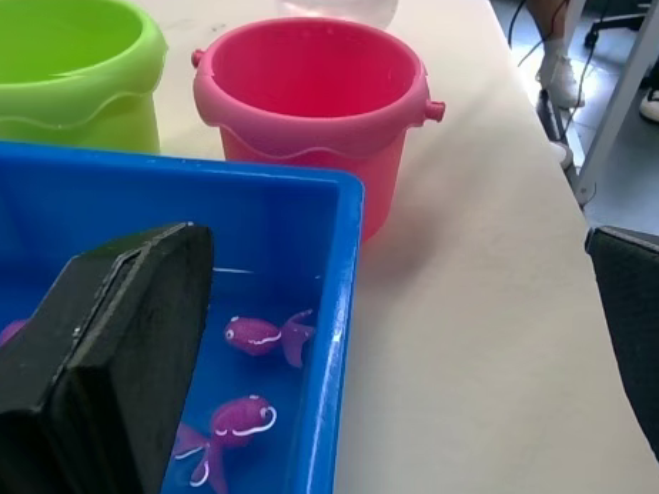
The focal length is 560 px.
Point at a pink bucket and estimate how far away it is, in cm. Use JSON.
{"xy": [315, 93], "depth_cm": 33.5}
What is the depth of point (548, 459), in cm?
23.3
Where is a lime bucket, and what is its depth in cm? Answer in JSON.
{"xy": [84, 87], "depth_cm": 26.0}
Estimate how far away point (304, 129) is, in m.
0.25
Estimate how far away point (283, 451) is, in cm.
21.0
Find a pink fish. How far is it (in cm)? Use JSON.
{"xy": [251, 336], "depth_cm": 23.5}
